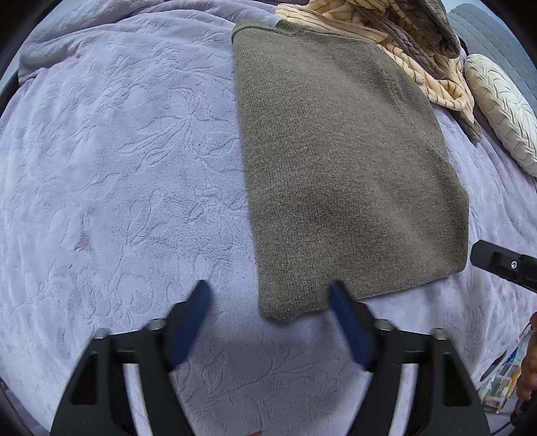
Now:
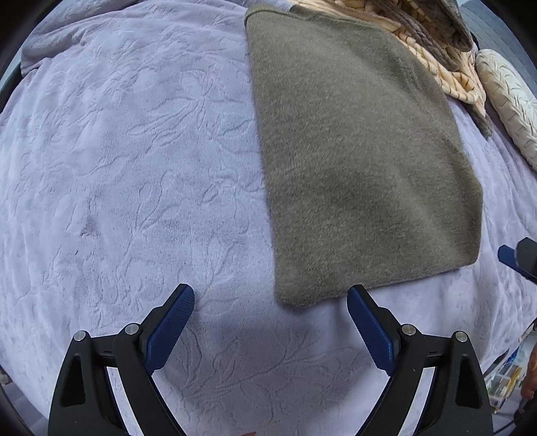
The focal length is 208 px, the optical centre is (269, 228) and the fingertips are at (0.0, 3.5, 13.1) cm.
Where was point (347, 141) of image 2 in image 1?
[325, 159]
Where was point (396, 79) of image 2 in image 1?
[380, 92]
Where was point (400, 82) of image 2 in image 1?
[384, 94]
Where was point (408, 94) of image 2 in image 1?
[393, 105]
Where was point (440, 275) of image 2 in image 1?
[427, 285]
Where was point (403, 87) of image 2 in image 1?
[387, 99]
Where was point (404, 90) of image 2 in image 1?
[388, 102]
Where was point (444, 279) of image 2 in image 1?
[432, 289]
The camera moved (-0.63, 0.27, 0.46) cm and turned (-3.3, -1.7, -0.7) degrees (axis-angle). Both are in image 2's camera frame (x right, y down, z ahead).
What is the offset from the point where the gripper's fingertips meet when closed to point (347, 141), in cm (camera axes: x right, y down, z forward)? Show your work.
In image 1: (325, 159)
Lens distortion: too large to triangulate
Depth ≈ 11.0 cm
Right of the camera ≈ 4.6 cm
Down from the camera ≈ -5.1 cm
From the fingertips = (right, down, depth) - fingertips = (4.6, -5.1, 11.0) - (0.0, 3.5, 13.1) = (4.6, -8.6, -2.1) cm
Between the fingers? no
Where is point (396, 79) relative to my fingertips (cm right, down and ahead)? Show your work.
In image 1: (380, 92)
Lens distortion: too large to triangulate
Depth ≈ 13.6 cm
Right of the camera ≈ 12.4 cm
Down from the camera ≈ -14.6 cm
From the fingertips = (right, down, depth) - fingertips = (12.4, -14.6, 13.6) - (0.0, 3.5, 13.1) = (12.4, -18.1, 0.5) cm
Between the fingers? no
